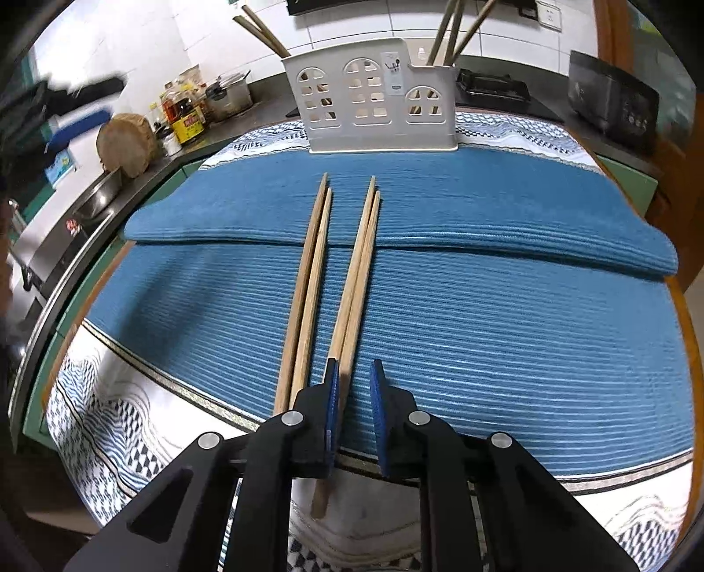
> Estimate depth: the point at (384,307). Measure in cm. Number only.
16.8
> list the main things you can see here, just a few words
chopsticks, ribbed cloth, patterned tablecloth, utensil holder, gripper jaws, bottles, pot, kitchen counter
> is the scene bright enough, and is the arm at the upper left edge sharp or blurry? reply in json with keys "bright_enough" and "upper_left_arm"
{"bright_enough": true, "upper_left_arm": "blurry"}
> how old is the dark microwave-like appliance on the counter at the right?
can't tell its age from a photo.
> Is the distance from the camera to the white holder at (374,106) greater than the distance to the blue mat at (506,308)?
yes
